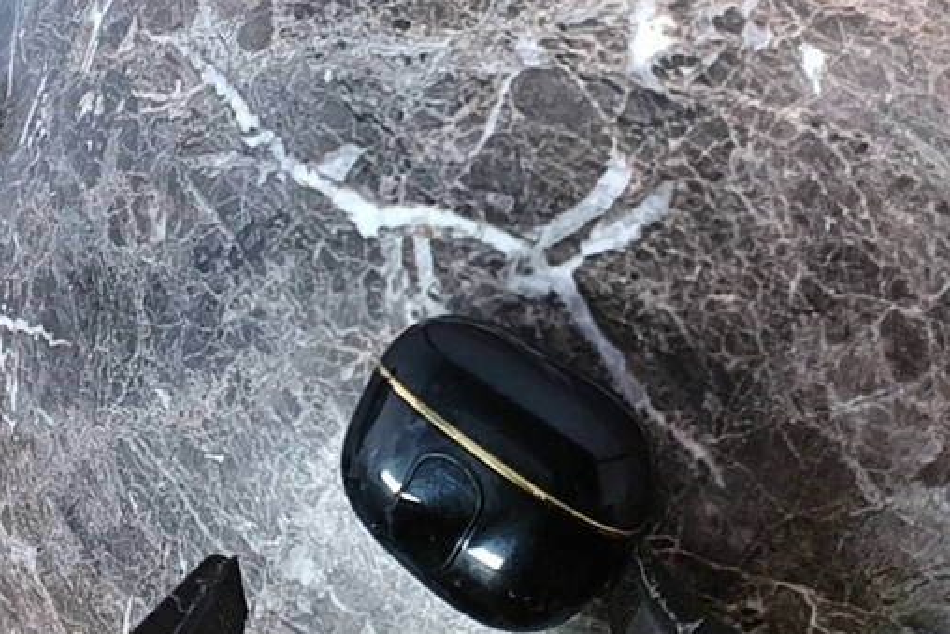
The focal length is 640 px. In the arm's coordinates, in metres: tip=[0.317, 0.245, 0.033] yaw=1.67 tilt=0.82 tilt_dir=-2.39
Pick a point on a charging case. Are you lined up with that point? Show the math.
Charging case: at (500, 472)
Going straight down, the gripper lands at: (433, 590)
Gap right in the picture: about 0.012 m
Gap up in the picture: about 0.021 m
Picture right, in the arm's axes = (cos(yaw), sin(yaw)) = (cos(1.67), sin(1.67)) = (-0.099, 0.995)
Picture up, in the arm's axes = (-sin(yaw), cos(yaw)) = (-0.995, -0.099)
Move = gap right * picture right + gap up * picture up = 0.012 * (-0.099, 0.995) + 0.021 * (-0.995, -0.099) = (-0.022, 0.010) m
New position = tip + move = (0.317, 0.245) + (-0.022, 0.010) = (0.295, 0.255) m
Distance to move = sqrt((-0.022)^2 + 0.010^2) = 0.024 m
Lined up (within 0.02 m)? 0.024 >= 0.02, so no
